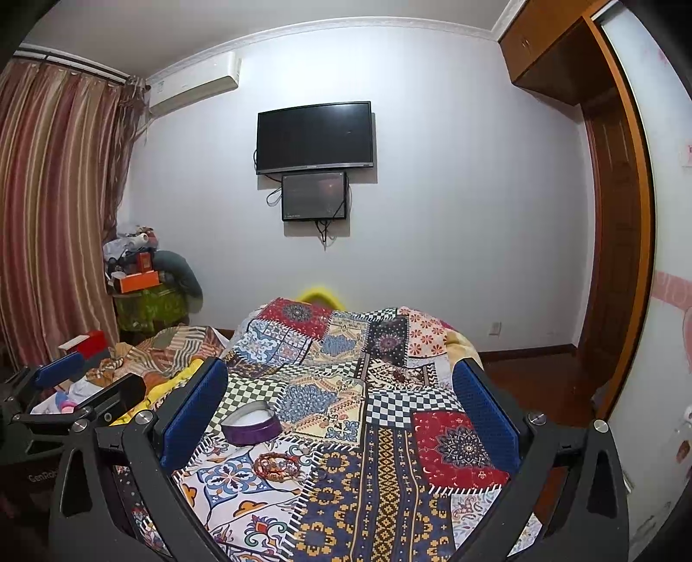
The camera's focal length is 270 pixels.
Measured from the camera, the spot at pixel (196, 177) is 1.64 m away.
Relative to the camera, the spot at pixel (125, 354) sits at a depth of 0.89 m.
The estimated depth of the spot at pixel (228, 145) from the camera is 1.57 m.
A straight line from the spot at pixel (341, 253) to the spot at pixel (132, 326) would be 1.54 m long.
